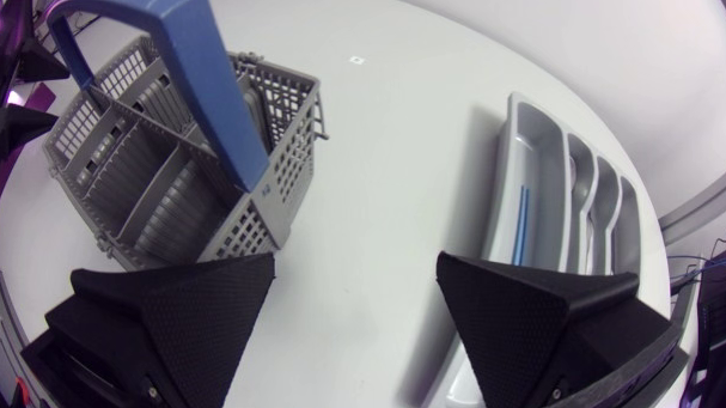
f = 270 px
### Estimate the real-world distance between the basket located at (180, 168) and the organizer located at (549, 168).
14.7 inches

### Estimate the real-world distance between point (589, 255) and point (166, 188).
17.6 inches

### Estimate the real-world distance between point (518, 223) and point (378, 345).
7.8 inches

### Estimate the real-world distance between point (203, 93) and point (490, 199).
11.3 inches

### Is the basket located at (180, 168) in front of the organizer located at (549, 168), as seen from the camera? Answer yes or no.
yes

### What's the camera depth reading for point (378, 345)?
8.1 inches

